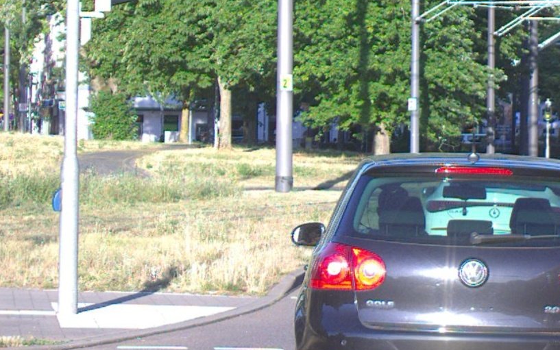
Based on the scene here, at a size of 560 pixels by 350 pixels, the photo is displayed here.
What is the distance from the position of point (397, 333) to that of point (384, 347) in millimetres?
87

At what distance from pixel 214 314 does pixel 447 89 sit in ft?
197

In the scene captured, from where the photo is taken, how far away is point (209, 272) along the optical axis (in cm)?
2383

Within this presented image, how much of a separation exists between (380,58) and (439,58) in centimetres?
203

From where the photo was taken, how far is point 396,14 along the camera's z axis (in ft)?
256

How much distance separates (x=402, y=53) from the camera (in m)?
79.3

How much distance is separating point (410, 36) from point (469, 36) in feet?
7.53

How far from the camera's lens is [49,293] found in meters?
21.8

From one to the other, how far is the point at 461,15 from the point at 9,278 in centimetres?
5527

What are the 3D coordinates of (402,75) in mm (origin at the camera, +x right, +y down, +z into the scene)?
(4104, -3331, 78765)

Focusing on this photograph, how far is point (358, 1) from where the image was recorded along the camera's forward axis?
78.7 metres

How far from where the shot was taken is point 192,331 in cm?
1827

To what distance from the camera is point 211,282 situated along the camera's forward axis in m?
23.4

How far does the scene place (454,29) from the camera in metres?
77.6

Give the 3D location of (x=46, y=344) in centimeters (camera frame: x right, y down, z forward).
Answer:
(-163, 118, 1639)

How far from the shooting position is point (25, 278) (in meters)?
23.4

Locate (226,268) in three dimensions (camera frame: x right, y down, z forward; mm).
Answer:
(-542, 944, 23965)
